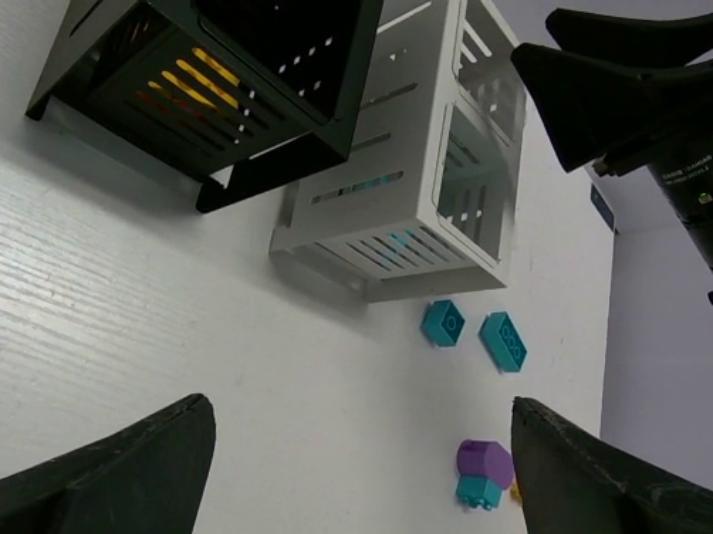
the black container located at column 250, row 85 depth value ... 23 centimetres
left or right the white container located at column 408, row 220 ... Right
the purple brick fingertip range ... 41 centimetres
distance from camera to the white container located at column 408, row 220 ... 31 centimetres
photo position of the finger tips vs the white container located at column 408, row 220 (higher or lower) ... Lower
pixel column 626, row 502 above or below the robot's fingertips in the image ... Below
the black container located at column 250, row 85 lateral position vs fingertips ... Left: 5 centimetres
